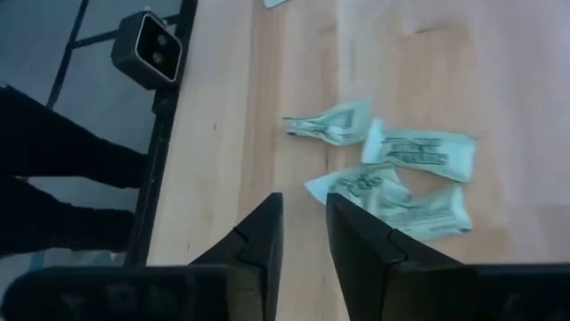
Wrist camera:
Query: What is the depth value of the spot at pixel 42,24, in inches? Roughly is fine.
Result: 79 inches
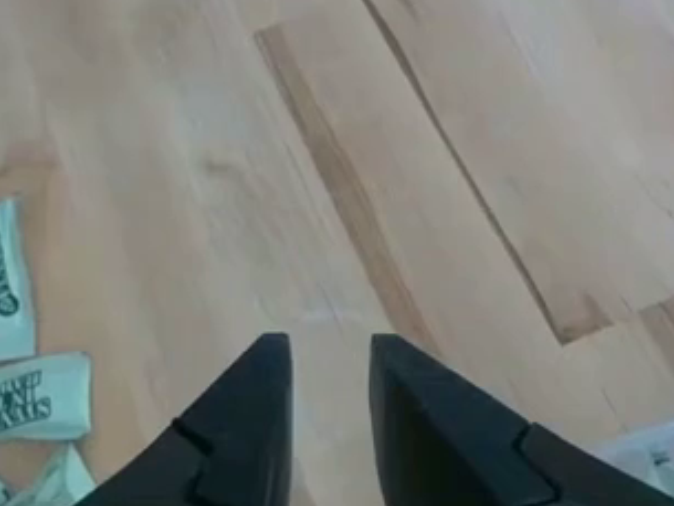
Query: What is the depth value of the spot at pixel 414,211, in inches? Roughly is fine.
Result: 10 inches
